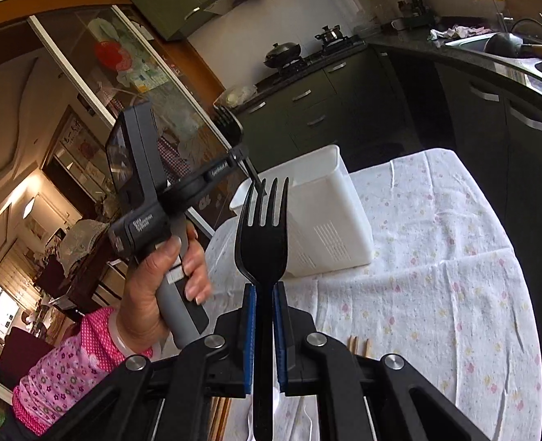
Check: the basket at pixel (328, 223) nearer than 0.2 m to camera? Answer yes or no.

No

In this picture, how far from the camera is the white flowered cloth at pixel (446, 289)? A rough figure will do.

About 0.2 m

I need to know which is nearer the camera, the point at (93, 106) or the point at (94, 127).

The point at (93, 106)

